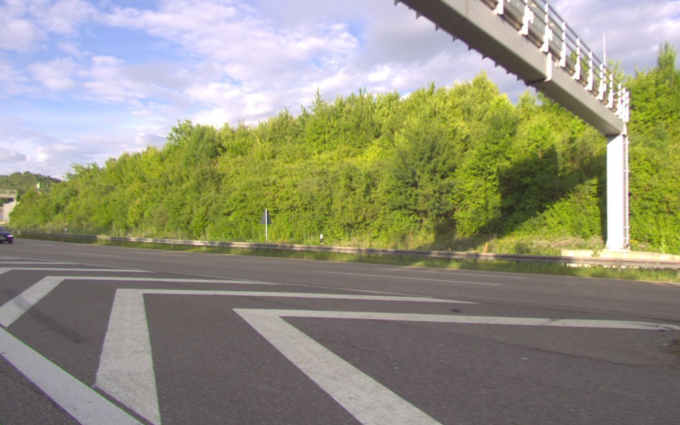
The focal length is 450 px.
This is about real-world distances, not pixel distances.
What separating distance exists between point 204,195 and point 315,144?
38.9 feet

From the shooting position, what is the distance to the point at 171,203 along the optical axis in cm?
4368

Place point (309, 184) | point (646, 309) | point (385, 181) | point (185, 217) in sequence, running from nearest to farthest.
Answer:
point (646, 309) → point (385, 181) → point (309, 184) → point (185, 217)

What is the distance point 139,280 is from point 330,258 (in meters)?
13.8

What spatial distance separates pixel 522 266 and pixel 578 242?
15.9 feet

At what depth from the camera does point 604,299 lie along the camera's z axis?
902cm

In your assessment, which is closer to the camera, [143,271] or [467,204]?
[143,271]

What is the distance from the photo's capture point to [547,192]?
2482cm

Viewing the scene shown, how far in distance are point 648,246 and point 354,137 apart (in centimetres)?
2733

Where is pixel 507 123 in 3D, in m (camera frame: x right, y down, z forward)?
(10.52, -5.42, 27.78)

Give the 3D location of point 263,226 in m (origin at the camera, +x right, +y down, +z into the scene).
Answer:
(-5.87, 1.01, 35.21)

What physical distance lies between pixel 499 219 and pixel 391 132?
18949 millimetres

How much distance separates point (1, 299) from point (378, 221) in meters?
23.0

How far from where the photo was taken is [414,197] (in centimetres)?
2790

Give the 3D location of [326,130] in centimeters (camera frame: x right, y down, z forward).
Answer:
(-133, -791, 4517)

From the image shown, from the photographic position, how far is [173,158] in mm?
61947

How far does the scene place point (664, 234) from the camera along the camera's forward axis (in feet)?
66.5

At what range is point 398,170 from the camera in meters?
29.8

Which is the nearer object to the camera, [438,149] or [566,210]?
[566,210]

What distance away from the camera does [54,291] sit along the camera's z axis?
34.2 feet

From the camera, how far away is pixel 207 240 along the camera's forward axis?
37.5 metres

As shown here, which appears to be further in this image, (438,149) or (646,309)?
(438,149)

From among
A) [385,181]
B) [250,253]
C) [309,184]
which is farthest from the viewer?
[309,184]
